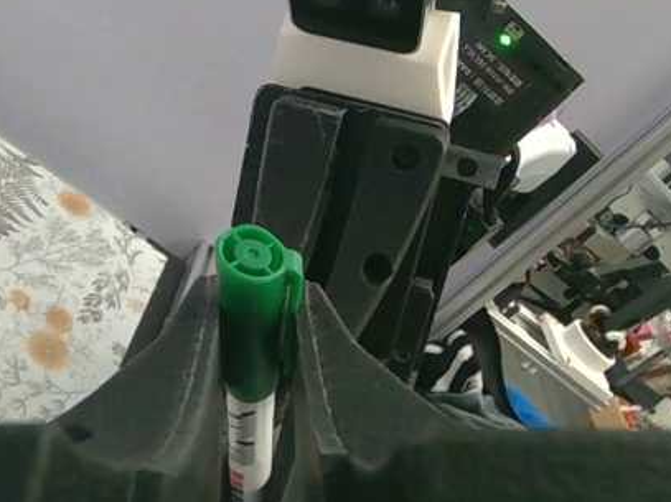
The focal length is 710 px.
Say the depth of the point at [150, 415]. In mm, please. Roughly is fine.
78 millimetres
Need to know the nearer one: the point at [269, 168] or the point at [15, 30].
the point at [269, 168]
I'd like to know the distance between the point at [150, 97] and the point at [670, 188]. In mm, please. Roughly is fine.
755 millimetres
